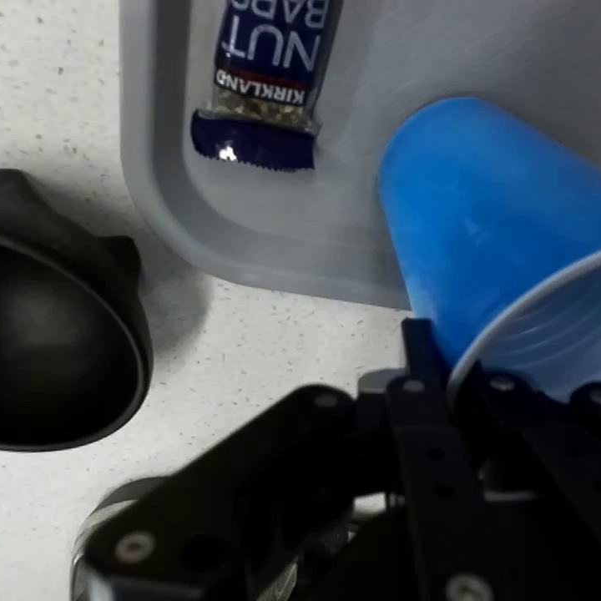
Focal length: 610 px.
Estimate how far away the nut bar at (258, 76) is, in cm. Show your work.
Physical span: about 3.6 cm
Edges: (214, 69), (320, 87)
Apparent span = sqrt((320 - 214)^2 + (87 - 69)^2) = 108 px
Depth = focal length * physical span / apparent span = 610 * 3.6 / 108 = 20.3 cm
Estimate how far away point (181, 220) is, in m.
0.245
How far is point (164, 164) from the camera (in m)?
0.233
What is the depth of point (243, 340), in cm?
31.2
